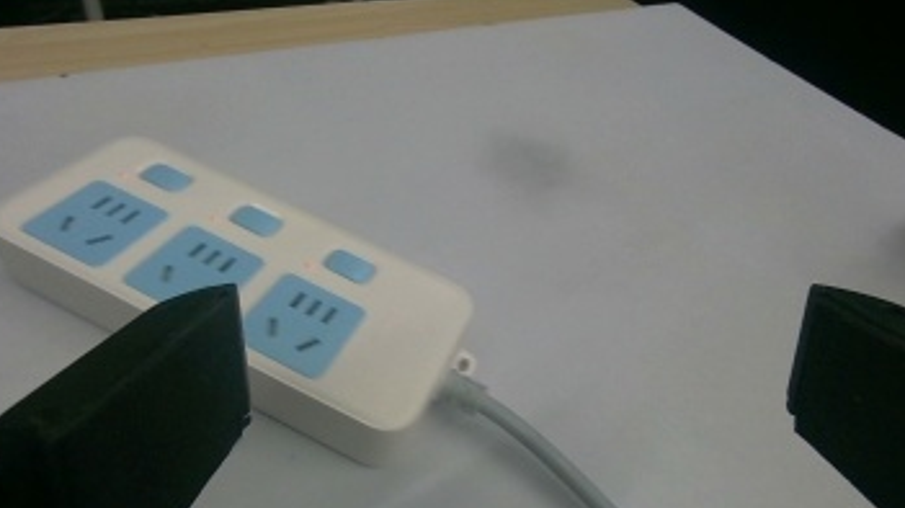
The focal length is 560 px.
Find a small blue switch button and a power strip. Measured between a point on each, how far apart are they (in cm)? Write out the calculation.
Small blue switch button: pixel (351, 266), depth ≈ 21.3 cm
Power strip: pixel (137, 228), depth ≈ 20.2 cm
Offset in the image plane ≈ 7.7 cm
Depth offset = 21.3 − 20.2 = 1.1 cm
Distance = √(offset in the image plane² + depth offset²) = √(7.7² + 1.1²) = 7.8 cm
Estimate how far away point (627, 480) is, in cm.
21.1
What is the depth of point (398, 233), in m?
0.273
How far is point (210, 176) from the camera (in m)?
0.229
